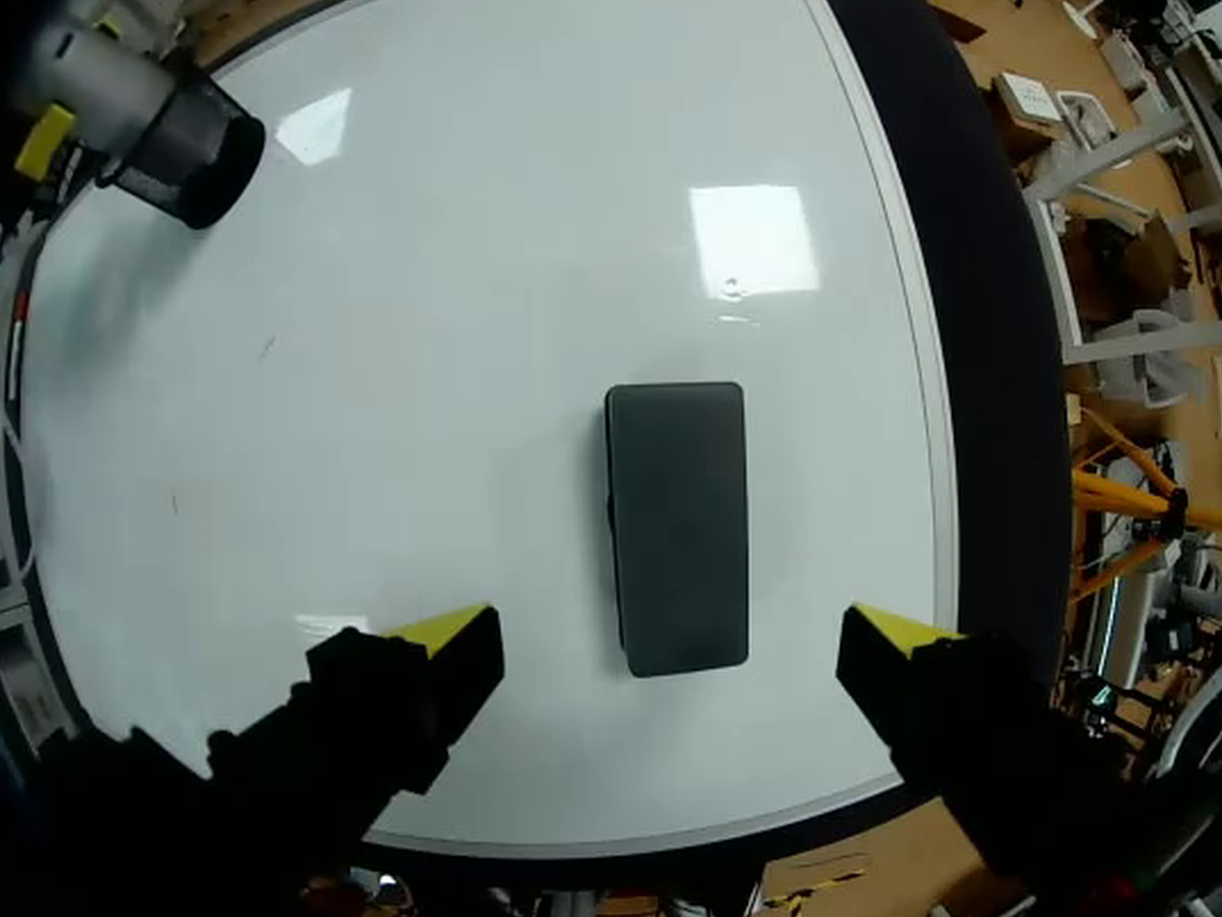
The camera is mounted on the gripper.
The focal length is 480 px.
The breadth of the eraser is about 5 cm.
The distance between the lens and the eraser is 16 cm.
